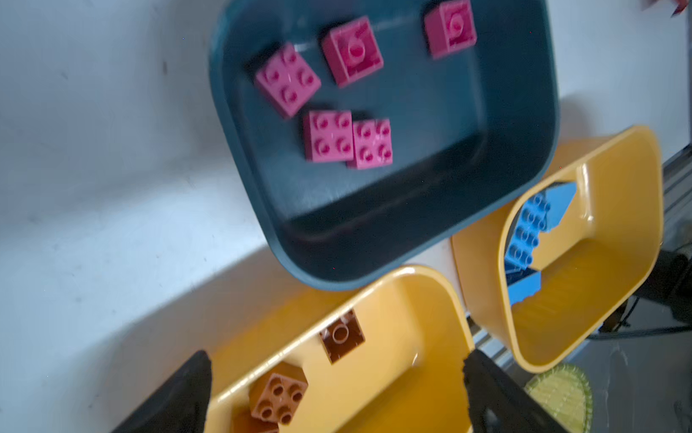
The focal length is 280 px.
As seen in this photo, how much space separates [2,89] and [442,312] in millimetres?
304

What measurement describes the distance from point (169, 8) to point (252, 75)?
59 mm

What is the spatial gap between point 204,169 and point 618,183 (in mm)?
435

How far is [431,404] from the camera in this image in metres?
0.263

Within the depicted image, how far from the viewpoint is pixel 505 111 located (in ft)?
0.844

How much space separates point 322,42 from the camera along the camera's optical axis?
7.74 inches

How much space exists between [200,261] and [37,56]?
0.140 m

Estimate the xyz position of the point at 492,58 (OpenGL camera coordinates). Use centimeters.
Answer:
(12.8, 13.0, -24.7)

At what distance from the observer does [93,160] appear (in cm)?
16.4

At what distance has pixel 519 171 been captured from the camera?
0.779 ft

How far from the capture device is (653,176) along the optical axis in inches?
12.22

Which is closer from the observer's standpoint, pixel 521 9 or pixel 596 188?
pixel 521 9

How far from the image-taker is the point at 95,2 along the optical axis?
15.3cm

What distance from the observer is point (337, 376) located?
0.841ft

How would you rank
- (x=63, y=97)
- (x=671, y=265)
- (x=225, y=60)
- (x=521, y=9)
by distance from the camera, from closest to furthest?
1. (x=225, y=60)
2. (x=63, y=97)
3. (x=521, y=9)
4. (x=671, y=265)

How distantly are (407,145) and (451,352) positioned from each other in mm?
168

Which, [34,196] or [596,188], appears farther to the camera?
[596,188]

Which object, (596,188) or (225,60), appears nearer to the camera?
(225,60)

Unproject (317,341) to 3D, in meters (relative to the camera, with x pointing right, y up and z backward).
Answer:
(-0.025, -0.096, -0.242)

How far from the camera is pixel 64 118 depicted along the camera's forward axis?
156mm

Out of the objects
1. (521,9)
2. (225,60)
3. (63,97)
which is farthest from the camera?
(521,9)

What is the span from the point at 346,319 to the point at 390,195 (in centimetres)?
10.3

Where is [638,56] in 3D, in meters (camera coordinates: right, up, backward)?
(0.384, 0.197, -0.377)
